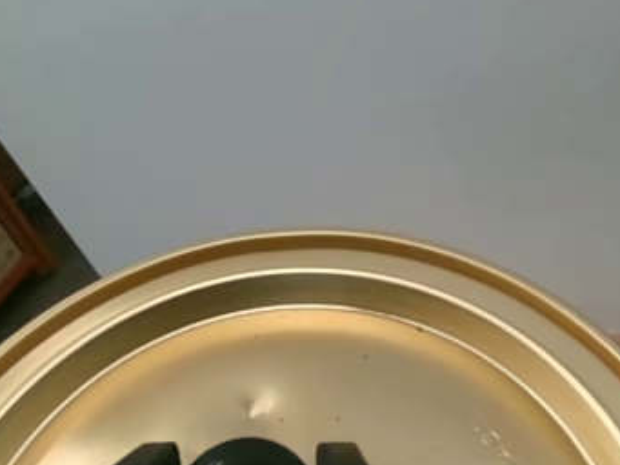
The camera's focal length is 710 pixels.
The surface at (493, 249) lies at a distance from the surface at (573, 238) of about 4.9 cm.
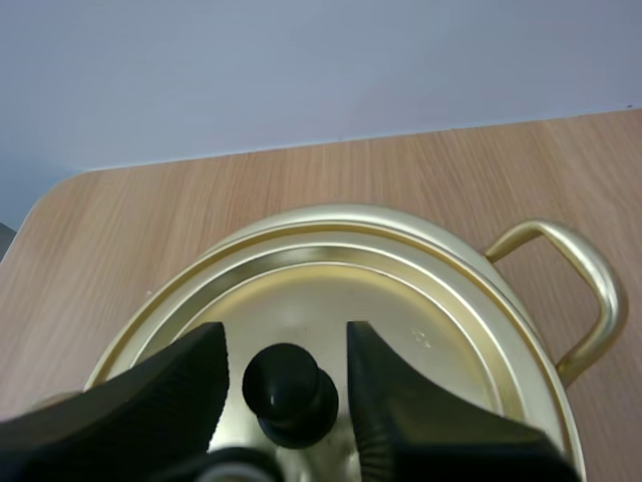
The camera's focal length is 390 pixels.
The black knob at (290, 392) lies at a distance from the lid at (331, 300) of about 5.9 cm.
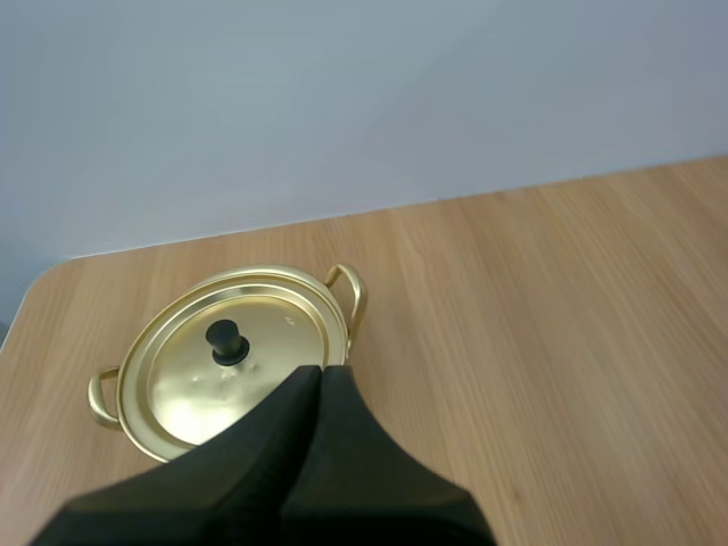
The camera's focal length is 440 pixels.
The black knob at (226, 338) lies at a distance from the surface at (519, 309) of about 26.8 cm.
